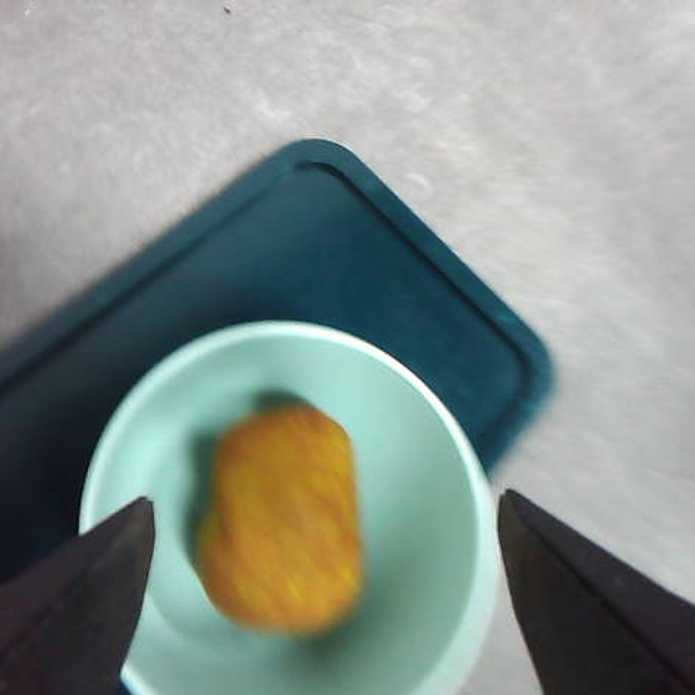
With the camera at the origin and axes x right, y up, z backward, what are the coordinates of the small brown oval fruit in centimeters? Answer: (-1.5, -6.1, -20.3)
